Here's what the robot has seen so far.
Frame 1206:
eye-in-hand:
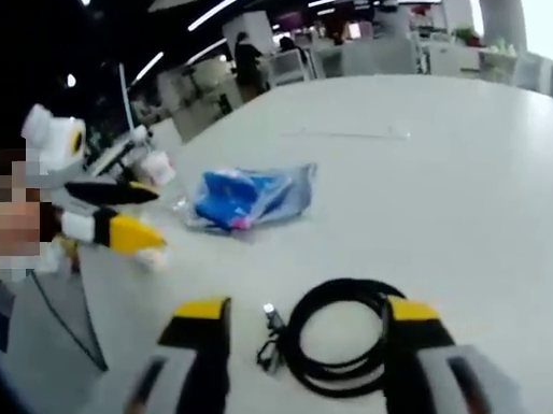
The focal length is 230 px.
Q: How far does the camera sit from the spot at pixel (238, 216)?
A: ~297 millimeters.
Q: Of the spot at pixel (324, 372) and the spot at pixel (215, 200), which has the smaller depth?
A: The spot at pixel (324, 372).
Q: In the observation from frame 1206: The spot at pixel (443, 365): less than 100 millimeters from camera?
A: Yes.
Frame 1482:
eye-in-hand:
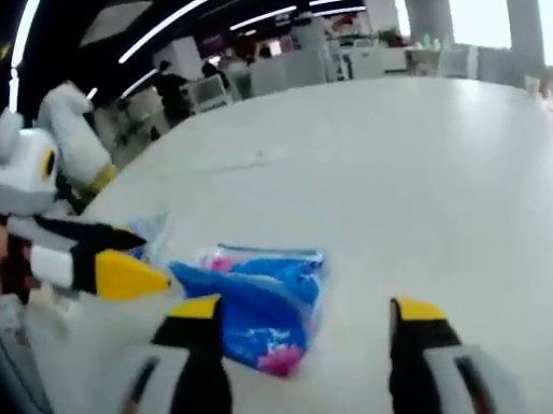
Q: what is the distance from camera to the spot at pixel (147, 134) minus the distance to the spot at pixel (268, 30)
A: ~1710 millimeters.
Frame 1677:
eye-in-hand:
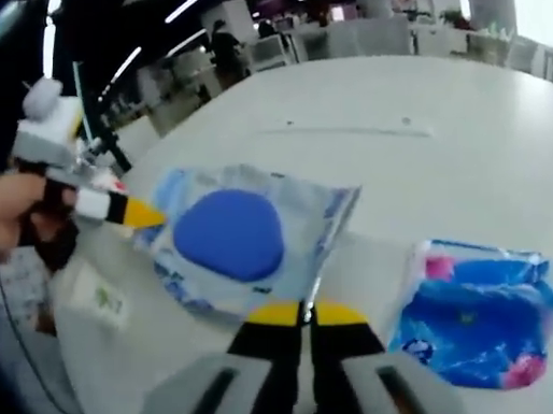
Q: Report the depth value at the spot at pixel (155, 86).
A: ~4304 millimeters.
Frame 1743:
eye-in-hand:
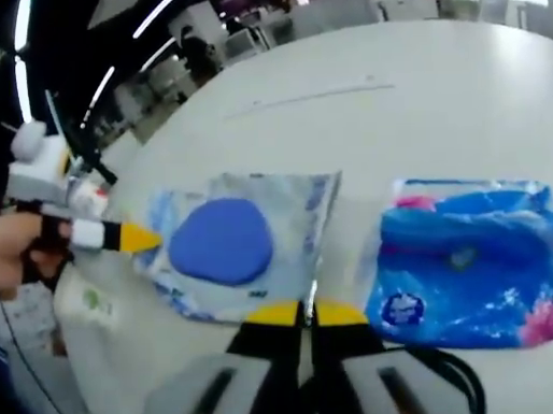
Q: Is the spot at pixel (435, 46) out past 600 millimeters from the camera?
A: No.
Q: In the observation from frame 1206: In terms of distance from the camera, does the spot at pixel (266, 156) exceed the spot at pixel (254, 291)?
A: Yes.
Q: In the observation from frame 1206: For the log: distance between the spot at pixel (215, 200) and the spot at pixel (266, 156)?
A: ~163 millimeters.
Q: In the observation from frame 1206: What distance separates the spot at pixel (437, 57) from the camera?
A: ~1676 millimeters.
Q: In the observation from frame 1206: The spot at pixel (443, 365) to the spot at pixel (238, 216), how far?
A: ~277 millimeters.
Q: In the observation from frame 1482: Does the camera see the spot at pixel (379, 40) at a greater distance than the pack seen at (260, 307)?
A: Yes.
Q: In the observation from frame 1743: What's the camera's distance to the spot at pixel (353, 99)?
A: ~245 millimeters.
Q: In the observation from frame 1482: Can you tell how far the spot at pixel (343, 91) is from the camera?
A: ~610 millimeters.
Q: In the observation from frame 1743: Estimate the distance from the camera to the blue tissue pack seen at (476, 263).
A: ~76 millimeters.
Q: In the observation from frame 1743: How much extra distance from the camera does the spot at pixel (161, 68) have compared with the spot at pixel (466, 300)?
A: ~4015 millimeters.
